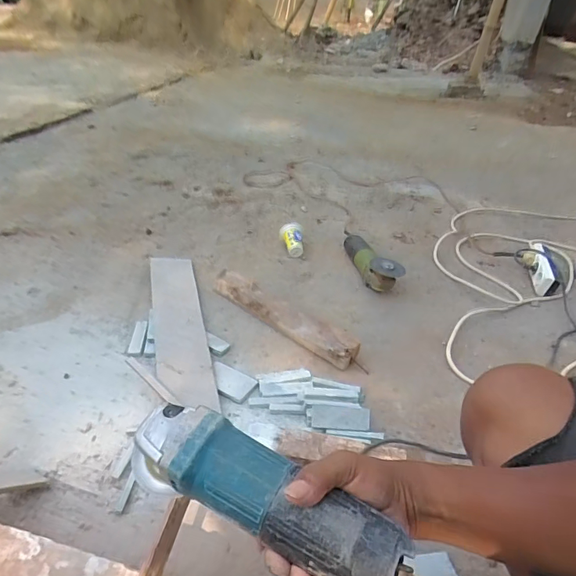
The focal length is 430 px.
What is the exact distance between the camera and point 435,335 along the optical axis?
0.954 metres

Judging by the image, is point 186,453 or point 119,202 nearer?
point 186,453

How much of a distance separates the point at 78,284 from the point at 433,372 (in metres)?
0.842

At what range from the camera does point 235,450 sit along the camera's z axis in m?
0.343

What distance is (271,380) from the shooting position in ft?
2.628

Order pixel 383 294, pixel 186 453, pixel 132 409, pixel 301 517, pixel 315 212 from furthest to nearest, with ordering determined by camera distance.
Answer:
pixel 315 212 > pixel 383 294 > pixel 132 409 > pixel 186 453 > pixel 301 517

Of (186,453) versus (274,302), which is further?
(274,302)

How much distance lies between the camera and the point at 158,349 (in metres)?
0.834

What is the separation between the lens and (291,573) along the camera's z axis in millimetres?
310

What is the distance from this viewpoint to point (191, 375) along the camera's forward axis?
783mm

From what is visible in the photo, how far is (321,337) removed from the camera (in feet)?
2.878

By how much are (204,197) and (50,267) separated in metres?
0.599

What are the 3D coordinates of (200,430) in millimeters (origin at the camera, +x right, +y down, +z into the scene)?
(-72, 117, 351)

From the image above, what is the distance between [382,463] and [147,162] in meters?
1.696

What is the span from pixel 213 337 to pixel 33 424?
34.9 centimetres

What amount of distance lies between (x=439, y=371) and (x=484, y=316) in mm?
231

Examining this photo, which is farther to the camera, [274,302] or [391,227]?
[391,227]

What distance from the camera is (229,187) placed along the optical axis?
5.154ft

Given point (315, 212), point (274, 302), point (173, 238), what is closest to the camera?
point (274, 302)

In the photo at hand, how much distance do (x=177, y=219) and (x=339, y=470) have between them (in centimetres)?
116.1

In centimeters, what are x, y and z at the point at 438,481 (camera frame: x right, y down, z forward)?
(12.2, 15.8, 34.7)

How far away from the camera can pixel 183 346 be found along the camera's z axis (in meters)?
0.849

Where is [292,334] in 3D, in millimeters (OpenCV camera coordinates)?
(9, 99, 905)
